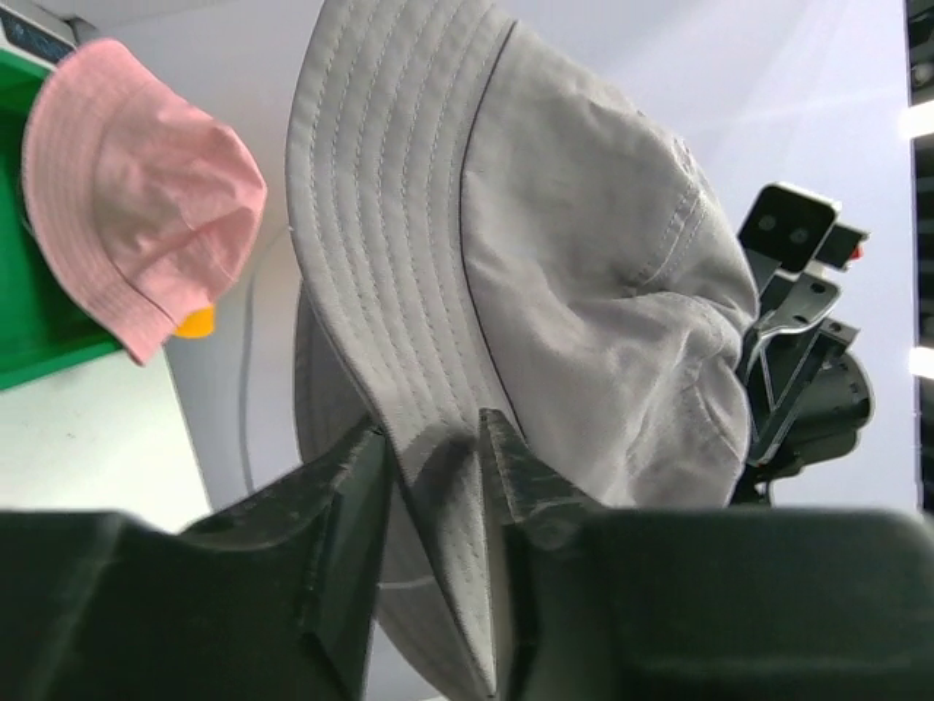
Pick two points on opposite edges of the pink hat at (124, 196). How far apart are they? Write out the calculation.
Real size ≈ 19.3 cm
Edges: (53, 270), (205, 114)
Size in the image = √((205 - 53)² + (270 - 114)²) = 218 px
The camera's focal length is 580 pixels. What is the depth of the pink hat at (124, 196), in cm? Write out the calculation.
Distance from the camera = focal length × real size / size in the image = 580 × 19.3 / 218 = 51.3 cm
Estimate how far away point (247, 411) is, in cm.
75.3
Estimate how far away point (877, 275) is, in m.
0.704
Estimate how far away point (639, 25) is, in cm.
67.0
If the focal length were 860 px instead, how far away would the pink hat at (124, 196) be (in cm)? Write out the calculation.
Distance from the camera = focal length × real size / size in the image = 860 × 19.3 / 218 = 76.1 cm
